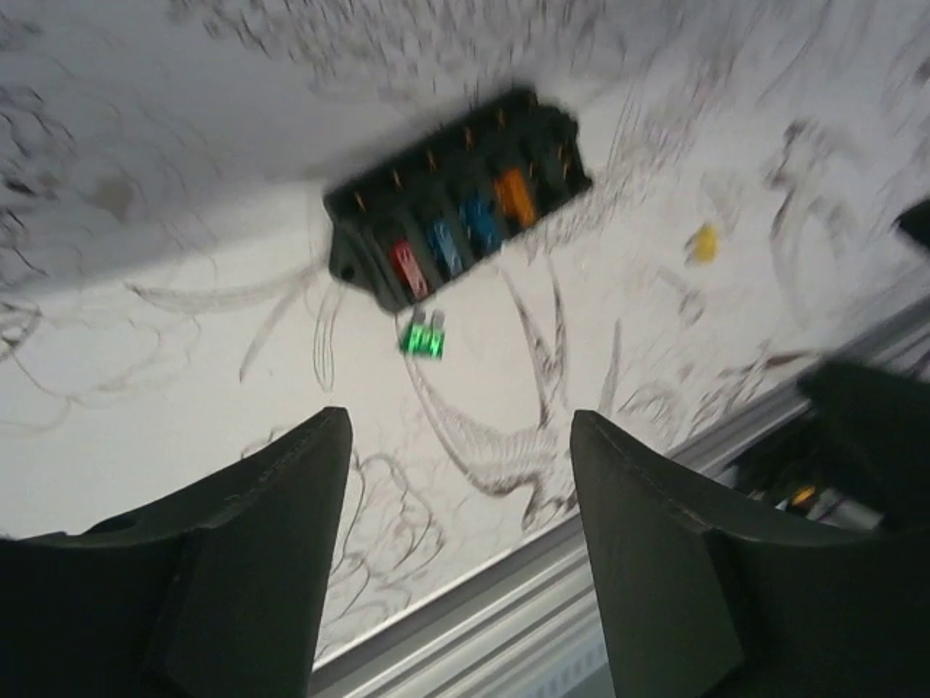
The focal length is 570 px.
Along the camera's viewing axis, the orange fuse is twenty centimetres out.
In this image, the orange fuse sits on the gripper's right.
